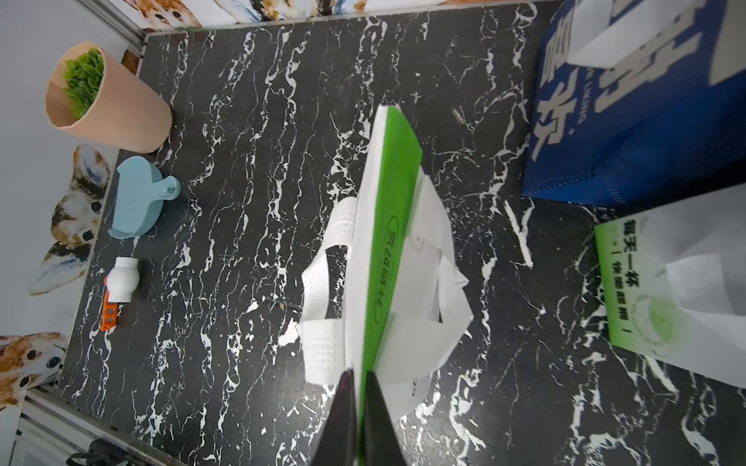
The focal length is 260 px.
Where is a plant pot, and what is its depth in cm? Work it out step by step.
Location: (125, 120)
Endpoints: (81, 137), (132, 74)
Apparent size = √((132 − 81)² + (137 − 74)²) = 81 px
Real size ≈ 12.1 cm
Depth = focal length × real size / apparent size = 260 × 12.1 / 81 = 38.8 cm
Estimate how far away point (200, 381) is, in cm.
40.7
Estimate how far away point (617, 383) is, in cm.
27.5
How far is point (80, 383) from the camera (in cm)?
47.9
